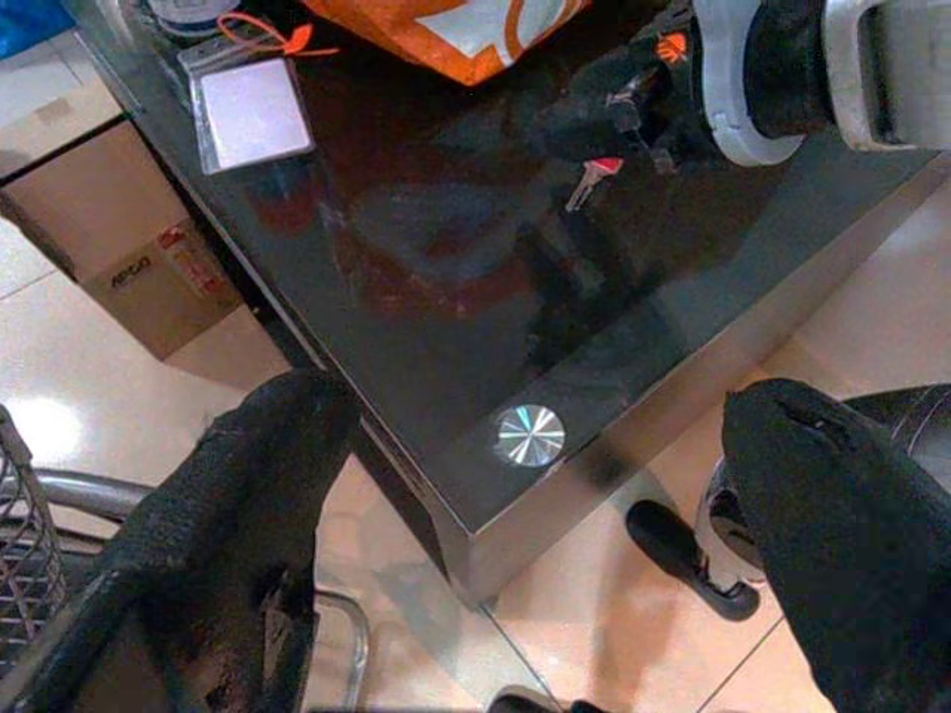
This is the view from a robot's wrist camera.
Query: I need the width of the round metal stud at [529, 435]. (Unit: centimeters) Tell me briefly.
Result: 3.0 cm, roughly.
Query: How far off is the round metal stud at [529, 435] from whoever took this picture? (Unit: centimeters) Tell me briefly.
Result: 27.1 cm.
